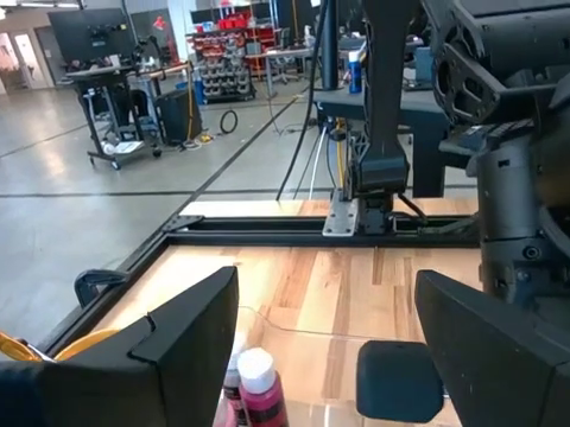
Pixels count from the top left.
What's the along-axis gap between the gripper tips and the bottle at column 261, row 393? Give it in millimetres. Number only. 116
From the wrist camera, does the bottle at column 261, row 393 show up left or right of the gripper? left
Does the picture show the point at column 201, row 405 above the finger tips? no
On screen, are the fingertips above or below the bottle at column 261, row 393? above
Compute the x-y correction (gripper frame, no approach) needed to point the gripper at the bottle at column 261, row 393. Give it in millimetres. left: 33; down: 155
